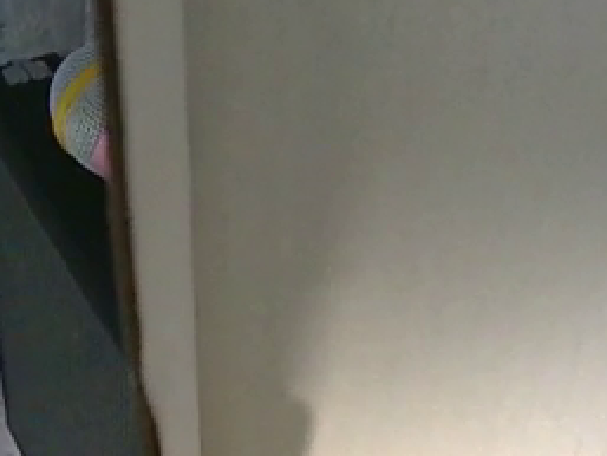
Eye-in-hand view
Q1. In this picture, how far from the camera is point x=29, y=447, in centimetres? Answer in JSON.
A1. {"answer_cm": 56}

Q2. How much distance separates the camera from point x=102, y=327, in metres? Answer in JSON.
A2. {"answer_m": 0.34}

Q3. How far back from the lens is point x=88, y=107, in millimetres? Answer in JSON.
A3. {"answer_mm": 354}

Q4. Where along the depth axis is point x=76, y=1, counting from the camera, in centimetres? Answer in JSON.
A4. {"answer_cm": 45}

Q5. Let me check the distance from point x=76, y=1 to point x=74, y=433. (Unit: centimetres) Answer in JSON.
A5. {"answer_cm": 21}

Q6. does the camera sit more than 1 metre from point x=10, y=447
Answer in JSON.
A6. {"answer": false}

